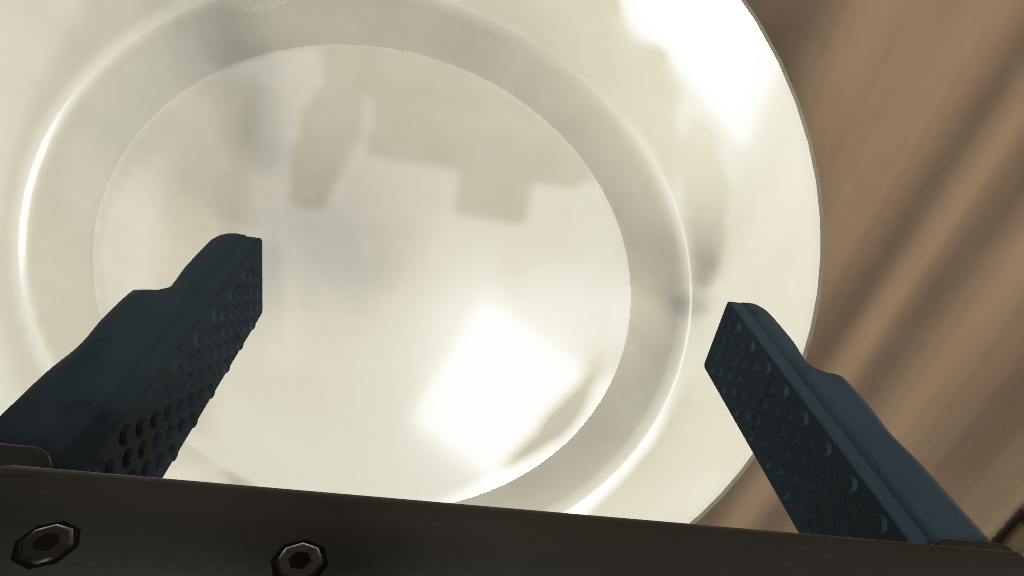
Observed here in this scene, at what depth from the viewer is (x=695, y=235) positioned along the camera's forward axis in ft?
0.560

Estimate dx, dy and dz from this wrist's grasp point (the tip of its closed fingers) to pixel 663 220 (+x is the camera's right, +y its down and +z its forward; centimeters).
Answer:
(4.4, -2.3, 1.8)

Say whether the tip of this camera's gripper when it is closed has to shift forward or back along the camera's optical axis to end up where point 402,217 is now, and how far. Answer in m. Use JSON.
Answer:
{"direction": "forward", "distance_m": 0.023}

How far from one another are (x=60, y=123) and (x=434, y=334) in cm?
10.9

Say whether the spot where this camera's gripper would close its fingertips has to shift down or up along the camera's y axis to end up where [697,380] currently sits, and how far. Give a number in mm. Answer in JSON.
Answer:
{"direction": "down", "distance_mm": 24}

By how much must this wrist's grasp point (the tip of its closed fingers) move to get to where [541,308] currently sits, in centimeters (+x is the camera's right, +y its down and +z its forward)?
(1.2, 0.2, 3.8)

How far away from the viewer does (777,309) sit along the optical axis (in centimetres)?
18.1

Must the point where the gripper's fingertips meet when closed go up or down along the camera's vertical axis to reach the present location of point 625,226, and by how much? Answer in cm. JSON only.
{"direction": "up", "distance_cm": 2.2}

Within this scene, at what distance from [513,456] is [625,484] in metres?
0.039

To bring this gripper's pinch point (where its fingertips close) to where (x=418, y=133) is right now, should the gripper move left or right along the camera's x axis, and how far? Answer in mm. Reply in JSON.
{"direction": "left", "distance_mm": 21}

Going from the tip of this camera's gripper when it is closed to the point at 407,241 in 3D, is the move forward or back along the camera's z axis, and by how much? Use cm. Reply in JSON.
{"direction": "forward", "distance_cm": 2.6}

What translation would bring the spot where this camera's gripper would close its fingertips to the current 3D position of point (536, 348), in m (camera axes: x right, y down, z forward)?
(0.011, 0.015, 0.045)

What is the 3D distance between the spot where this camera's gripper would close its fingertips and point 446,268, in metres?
0.036

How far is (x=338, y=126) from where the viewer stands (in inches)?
6.41

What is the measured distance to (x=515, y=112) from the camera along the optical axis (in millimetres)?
163

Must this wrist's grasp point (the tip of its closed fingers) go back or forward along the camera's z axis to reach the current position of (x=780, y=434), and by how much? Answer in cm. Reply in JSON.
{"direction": "back", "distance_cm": 2.8}

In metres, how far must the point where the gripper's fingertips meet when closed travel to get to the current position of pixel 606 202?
0.047

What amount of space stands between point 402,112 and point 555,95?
0.040 meters

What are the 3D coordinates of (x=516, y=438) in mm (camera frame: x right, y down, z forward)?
(2, 51, 214)

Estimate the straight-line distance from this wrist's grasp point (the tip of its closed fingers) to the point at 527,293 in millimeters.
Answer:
36
